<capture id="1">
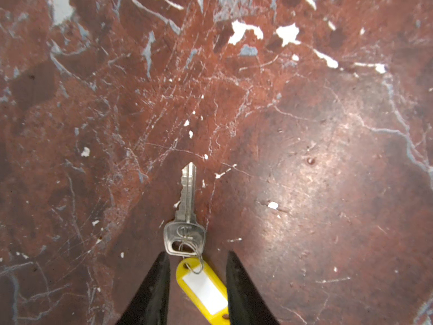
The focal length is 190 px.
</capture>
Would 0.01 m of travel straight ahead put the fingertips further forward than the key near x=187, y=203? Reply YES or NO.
NO
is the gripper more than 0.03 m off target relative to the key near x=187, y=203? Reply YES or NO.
NO
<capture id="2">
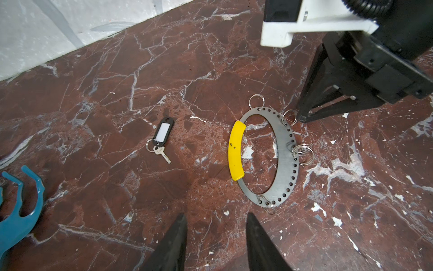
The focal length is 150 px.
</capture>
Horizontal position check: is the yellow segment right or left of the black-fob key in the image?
Right
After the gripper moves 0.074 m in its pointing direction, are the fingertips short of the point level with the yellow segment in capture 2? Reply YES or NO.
YES
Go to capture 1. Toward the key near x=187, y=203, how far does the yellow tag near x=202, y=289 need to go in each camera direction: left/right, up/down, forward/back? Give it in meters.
Left by 0.009 m, up by 0.050 m and back by 0.004 m
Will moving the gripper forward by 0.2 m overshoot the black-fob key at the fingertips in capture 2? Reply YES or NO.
YES
